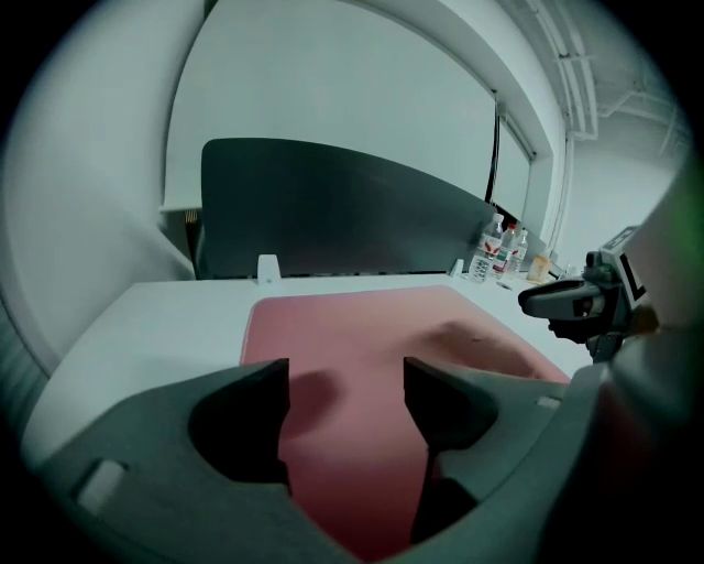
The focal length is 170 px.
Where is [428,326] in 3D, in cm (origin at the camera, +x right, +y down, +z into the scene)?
(12.1, 7.2, 24.7)

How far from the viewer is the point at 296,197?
0.844 ft

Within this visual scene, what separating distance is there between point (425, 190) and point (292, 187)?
0.280m

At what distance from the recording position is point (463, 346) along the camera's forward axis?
0.210m

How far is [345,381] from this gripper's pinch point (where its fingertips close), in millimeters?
64

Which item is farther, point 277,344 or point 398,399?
point 277,344

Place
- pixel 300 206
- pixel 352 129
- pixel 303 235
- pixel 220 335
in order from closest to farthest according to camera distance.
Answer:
1. pixel 220 335
2. pixel 300 206
3. pixel 303 235
4. pixel 352 129

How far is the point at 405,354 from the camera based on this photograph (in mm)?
192

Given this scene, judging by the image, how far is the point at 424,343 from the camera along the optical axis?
0.213m

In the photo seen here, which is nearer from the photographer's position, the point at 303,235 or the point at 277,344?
the point at 277,344

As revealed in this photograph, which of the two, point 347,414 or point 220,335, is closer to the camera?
point 347,414

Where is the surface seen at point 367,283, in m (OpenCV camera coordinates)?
(0.034, 0.004, 0.365)

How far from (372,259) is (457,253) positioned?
0.985 feet

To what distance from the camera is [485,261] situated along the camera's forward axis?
44.7 cm

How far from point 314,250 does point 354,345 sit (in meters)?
0.198

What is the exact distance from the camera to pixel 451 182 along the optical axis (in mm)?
575

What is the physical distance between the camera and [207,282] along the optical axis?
0.902 ft

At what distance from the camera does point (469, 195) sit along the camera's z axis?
0.377 metres

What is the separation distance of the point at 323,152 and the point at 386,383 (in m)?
0.342

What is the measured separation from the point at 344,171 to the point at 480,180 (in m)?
0.805

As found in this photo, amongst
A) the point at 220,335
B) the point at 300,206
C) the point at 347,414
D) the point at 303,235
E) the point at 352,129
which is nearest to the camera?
the point at 347,414

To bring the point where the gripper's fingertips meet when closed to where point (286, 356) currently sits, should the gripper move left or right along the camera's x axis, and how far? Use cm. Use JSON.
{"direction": "left", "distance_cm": 8.1}

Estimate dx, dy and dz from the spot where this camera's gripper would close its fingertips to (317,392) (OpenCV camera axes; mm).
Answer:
(-41, 50, 26)

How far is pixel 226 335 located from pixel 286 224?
0.200 metres

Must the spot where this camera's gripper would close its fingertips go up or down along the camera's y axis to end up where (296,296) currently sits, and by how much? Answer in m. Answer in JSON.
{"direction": "up", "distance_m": 0.027}

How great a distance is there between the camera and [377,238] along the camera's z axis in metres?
0.349

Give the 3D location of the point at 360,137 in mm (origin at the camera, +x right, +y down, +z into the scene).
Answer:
(22, -421, 394)
